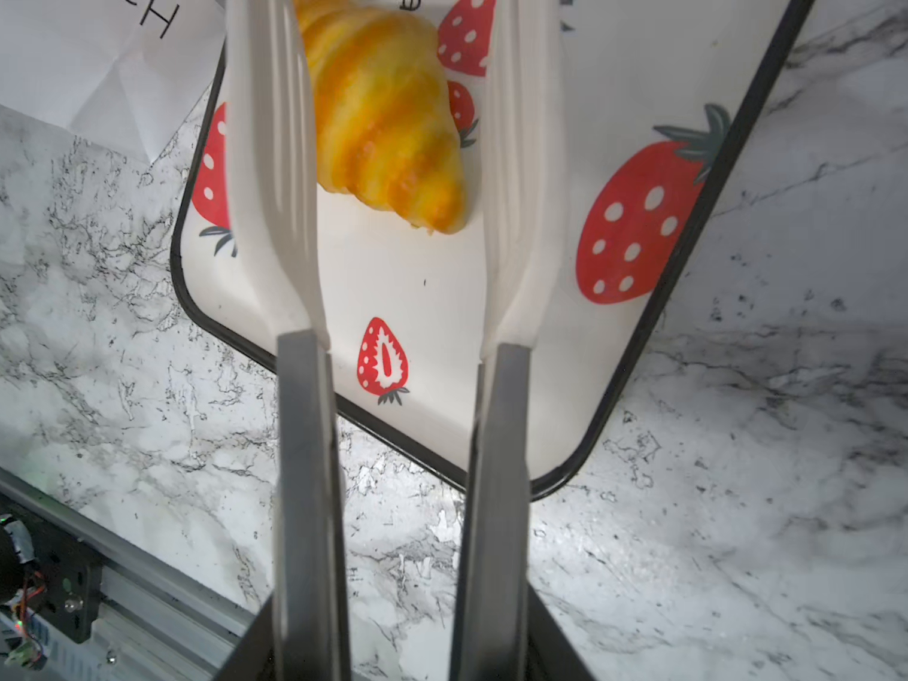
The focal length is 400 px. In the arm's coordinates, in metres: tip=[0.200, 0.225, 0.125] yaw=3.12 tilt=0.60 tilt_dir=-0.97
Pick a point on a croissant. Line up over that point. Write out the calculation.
Croissant: pixel (386, 130)
Going straight down, the gripper lands at: (507, 462)
Gap right in the image ~ -0.045 m
Gap up in the image ~ 0.141 m
Image right, in the arm's axes = (cos(yaw), sin(yaw)) = (cos(3.12), sin(3.12)) = (-1.000, 0.022)
Image up, in the arm's axes = (-sin(yaw), cos(yaw)) = (-0.022, -1.000)
Move = gap right * image right + gap up * image up = -0.045 * (-1.000, 0.022) + 0.141 * (-0.022, -1.000) = (0.042, -0.142) m
Goal = tip + move = (0.200, 0.225) + (0.042, -0.142) = (0.242, 0.083) m
Distance to move = sqrt(0.042**2 + (-0.142)**2) = 0.148 m
Lined up already (within 0.02 m)? 0.148 >= 0.02, so no
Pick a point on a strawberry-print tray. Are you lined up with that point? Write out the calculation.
Strawberry-print tray: pixel (670, 66)
Going straight down, the gripper lands at: (507, 462)
Gap right in the image ~ 0.069 m
Gap up in the image ~ 0.163 m
Image right, in the arm's axes = (cos(yaw), sin(yaw)) = (cos(3.12), sin(3.12)) = (-1.000, 0.022)
Image up, in the arm's axes = (-sin(yaw), cos(yaw)) = (-0.022, -1.000)
Move = gap right * image right + gap up * image up = 0.069 * (-1.000, 0.022) + 0.163 * (-0.022, -1.000) = (-0.073, -0.161) m
Goal = tip + move = (0.200, 0.225) + (-0.073, -0.161) = (0.127, 0.064) m
Distance to move = sqrt((-0.073)**2 + (-0.161)**2) = 0.177 m
Lined up (within 0.02 m)? 0.177 >= 0.02, so no
